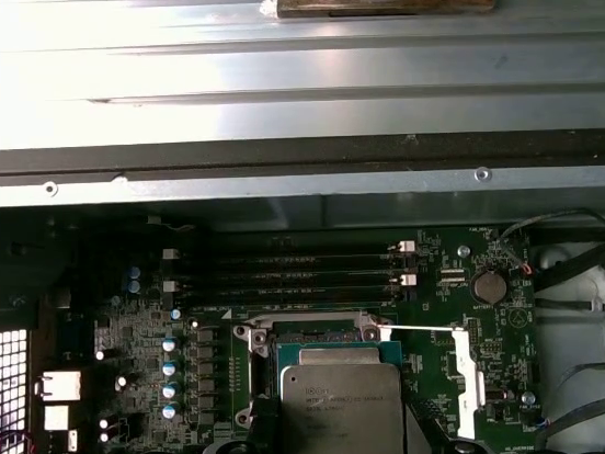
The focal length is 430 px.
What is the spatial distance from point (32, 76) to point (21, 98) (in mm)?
18

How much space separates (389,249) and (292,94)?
132mm

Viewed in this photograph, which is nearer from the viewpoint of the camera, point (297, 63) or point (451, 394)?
point (451, 394)

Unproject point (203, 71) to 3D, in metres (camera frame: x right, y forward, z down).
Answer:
(-0.072, 0.322, -0.113)

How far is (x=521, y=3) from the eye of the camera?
31.8 centimetres

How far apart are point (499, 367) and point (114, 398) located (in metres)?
0.248

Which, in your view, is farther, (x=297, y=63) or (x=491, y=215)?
(x=297, y=63)

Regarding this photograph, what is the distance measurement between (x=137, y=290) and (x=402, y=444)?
0.646 feet

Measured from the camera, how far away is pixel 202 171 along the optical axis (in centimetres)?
13.9

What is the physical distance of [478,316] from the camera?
0.273 m

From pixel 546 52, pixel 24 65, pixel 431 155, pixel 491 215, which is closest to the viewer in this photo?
pixel 431 155

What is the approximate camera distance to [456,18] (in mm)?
318

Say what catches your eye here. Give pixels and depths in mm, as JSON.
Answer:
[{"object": "cpu", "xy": [342, 416], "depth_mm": 149}]

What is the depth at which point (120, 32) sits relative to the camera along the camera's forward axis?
330mm

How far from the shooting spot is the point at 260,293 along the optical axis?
0.281 m

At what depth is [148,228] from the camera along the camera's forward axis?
268mm

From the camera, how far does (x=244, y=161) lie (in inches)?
5.44

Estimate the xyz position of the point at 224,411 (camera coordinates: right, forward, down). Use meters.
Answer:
(-0.050, 0.272, 0.118)
